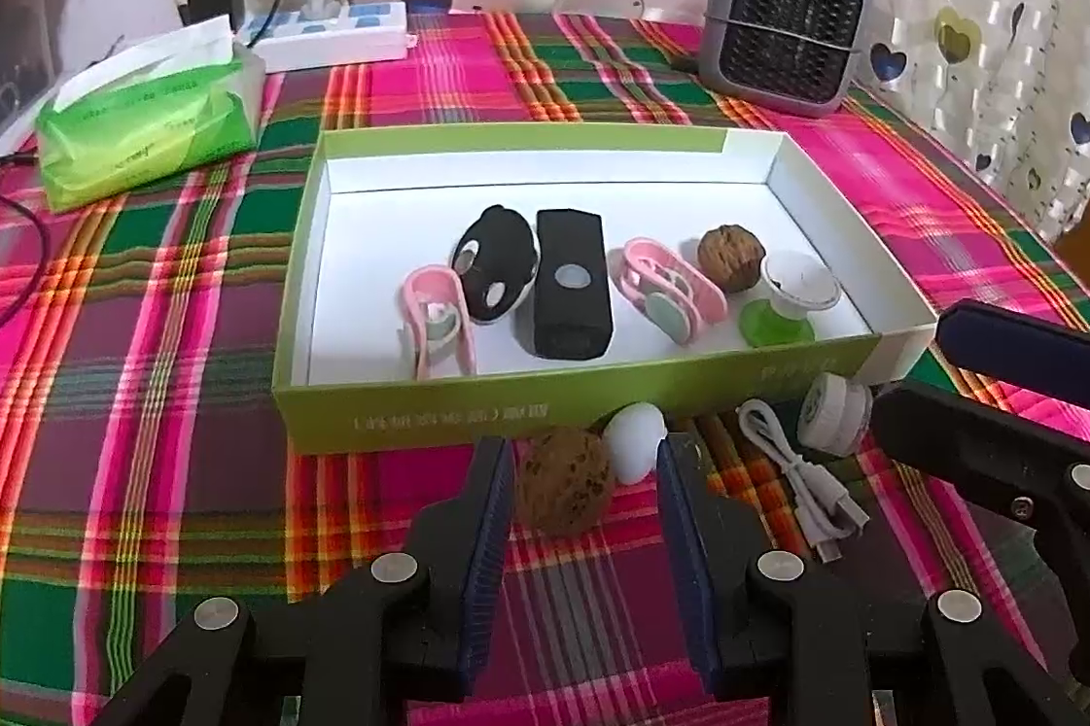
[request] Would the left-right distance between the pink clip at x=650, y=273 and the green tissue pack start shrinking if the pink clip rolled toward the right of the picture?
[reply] no
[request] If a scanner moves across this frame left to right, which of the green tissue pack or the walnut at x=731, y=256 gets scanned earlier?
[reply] the green tissue pack
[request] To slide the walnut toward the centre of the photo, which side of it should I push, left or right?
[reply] right
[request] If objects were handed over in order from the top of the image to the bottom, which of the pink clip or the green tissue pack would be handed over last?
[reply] the pink clip
